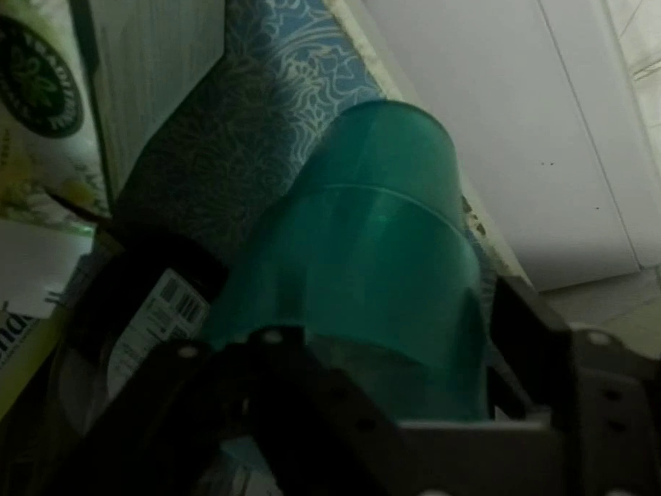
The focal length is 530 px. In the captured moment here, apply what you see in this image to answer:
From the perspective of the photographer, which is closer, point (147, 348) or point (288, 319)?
point (288, 319)

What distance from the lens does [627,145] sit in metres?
0.328

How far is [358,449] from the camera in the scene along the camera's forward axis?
0.263ft

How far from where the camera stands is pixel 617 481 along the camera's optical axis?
0.244 ft

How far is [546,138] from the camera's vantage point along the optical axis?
1.096 feet

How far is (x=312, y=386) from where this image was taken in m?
0.096

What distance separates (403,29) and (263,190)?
4.87 inches

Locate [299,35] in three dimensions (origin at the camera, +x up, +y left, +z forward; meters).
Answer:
(0.088, 0.013, 0.220)

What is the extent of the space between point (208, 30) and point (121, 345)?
0.519 feet

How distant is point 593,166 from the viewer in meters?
0.341

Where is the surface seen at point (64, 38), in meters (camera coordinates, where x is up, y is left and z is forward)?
(0.046, 0.059, 0.114)

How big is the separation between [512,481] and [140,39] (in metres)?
0.143

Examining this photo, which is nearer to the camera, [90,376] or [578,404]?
[578,404]

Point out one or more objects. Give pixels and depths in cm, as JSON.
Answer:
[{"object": "dark jar", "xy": [157, 298], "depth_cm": 28.8}, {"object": "tea box", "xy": [41, 80], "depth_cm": 12.6}, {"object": "cup", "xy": [375, 275], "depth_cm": 14.5}]

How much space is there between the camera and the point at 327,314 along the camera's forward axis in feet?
0.442

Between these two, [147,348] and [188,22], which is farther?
[147,348]

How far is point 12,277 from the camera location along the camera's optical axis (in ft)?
0.462

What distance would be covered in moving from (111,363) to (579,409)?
22.5 cm
